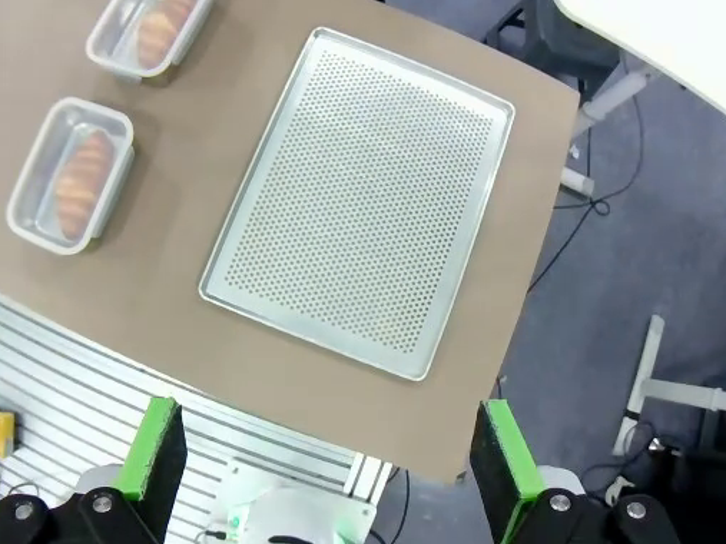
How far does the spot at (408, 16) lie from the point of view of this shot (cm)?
Approximately 70.1 cm.
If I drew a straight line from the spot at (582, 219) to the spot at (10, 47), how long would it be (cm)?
It comes to 169.2 cm.
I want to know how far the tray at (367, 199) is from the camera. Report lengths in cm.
Roughly 66.8 cm.
